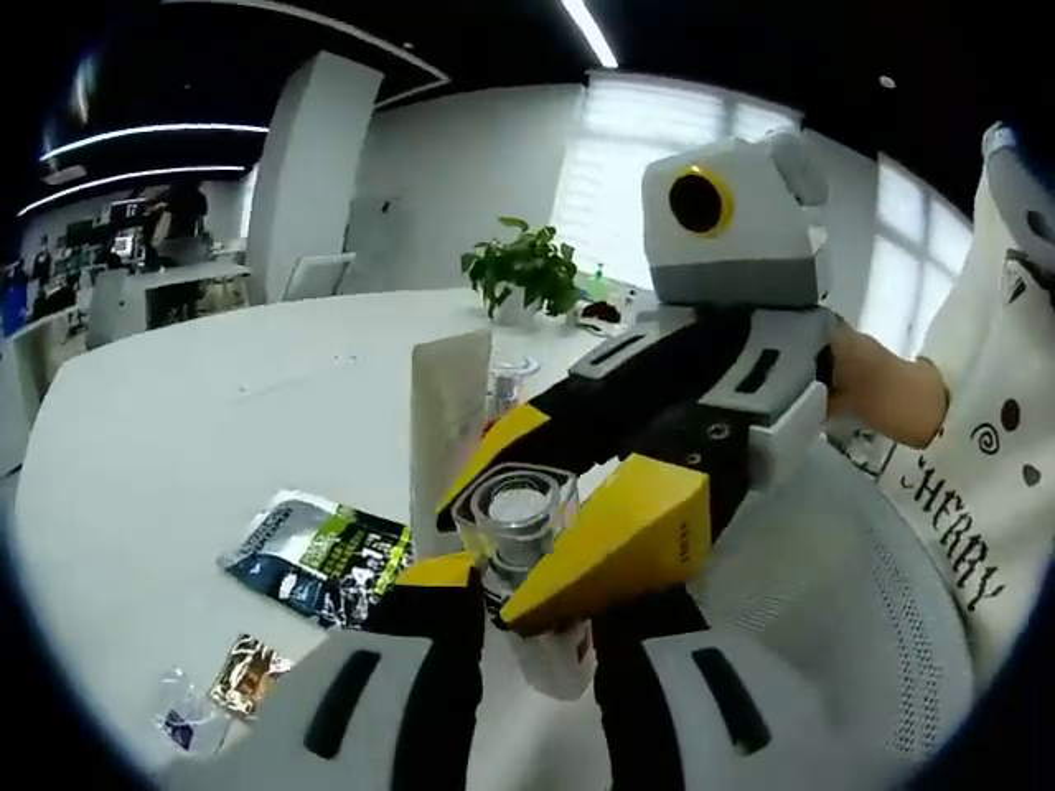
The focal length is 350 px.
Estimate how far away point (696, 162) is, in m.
0.096
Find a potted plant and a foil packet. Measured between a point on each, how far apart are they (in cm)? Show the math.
Potted plant: pixel (521, 276), depth: about 94.9 cm
Foil packet: pixel (320, 556), depth: about 20.5 cm
Gap across the image: about 47.4 cm
Depth gap = 94.9 - 20.5 = 74.4 cm
Distance = sqrt(gap across the image^2 + depth gap^2) = sqrt(47.4^2 + 74.4^2) = 88.2 cm
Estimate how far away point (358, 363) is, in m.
0.555
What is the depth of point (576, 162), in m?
2.220
